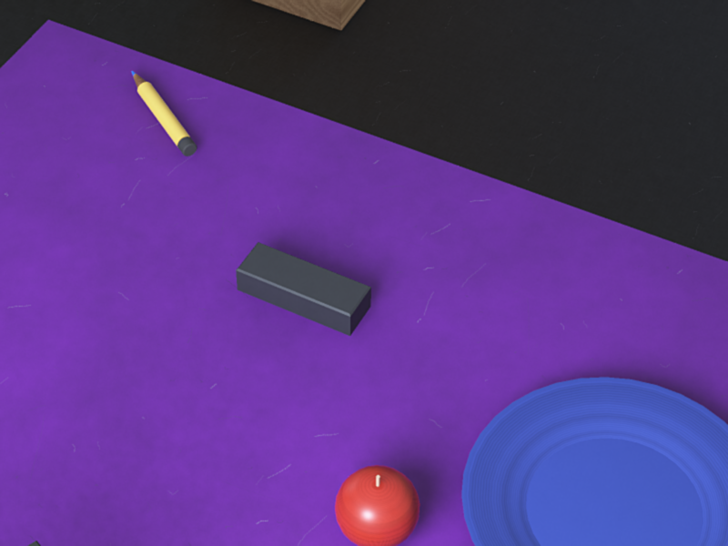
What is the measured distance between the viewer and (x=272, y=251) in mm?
1409

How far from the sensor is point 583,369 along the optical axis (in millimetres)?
1362

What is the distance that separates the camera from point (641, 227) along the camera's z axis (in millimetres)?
2525

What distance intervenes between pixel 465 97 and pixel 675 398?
143.9 cm

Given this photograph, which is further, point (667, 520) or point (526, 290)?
point (526, 290)

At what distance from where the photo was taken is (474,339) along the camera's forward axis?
138.2cm

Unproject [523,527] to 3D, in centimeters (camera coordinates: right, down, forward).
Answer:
(11.6, 18.5, 125.6)

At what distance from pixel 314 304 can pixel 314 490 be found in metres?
0.165

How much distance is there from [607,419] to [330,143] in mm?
380

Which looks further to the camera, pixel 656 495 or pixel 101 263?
pixel 101 263

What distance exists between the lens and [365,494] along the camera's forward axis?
121.6 cm

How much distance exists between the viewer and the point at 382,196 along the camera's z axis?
149.0 cm

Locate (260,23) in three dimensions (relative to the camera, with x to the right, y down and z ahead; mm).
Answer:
(-169, -409, 2829)

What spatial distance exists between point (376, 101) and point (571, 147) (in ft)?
1.029

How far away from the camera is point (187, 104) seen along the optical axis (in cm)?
156.7

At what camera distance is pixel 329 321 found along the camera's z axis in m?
1.382

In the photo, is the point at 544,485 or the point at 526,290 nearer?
the point at 544,485

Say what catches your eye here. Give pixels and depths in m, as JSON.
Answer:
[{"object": "marker", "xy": [165, 116], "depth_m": 1.536}]
